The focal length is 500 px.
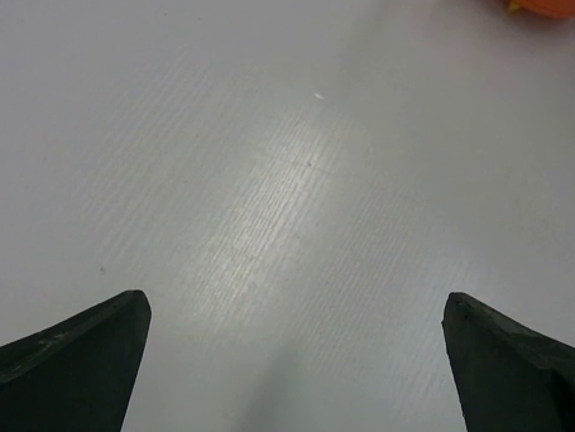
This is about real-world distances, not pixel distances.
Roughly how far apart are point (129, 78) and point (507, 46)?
0.899 feet

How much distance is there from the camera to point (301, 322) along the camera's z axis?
28.7cm

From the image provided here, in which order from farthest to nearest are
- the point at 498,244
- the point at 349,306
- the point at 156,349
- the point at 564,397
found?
the point at 498,244, the point at 349,306, the point at 156,349, the point at 564,397

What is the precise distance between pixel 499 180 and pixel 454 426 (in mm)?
170

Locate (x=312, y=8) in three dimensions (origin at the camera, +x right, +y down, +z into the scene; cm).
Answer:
(1.7, -13.9, 34.0)

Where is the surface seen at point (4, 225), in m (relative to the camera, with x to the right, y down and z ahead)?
(-0.148, 0.005, 0.264)

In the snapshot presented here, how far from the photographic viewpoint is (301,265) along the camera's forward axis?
0.969 ft

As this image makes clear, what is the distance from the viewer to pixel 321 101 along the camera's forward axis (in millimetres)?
324

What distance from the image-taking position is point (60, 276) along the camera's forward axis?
0.264 m

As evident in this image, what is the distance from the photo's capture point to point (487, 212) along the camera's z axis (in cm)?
33.4

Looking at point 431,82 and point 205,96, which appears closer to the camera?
point 205,96

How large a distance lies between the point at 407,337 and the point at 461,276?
0.057 metres

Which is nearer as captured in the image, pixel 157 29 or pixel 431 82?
pixel 157 29

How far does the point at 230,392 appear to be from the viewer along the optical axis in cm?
26.9

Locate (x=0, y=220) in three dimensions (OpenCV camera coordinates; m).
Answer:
(-0.150, 0.003, 0.264)

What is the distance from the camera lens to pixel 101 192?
0.279m

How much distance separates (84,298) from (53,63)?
135mm

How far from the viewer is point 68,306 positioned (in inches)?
10.31

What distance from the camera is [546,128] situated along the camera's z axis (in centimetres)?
36.4

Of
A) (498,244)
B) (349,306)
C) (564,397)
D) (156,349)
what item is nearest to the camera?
(564,397)

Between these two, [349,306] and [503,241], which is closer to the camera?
[349,306]

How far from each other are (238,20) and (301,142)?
0.289ft

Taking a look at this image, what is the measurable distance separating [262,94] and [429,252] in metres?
0.147
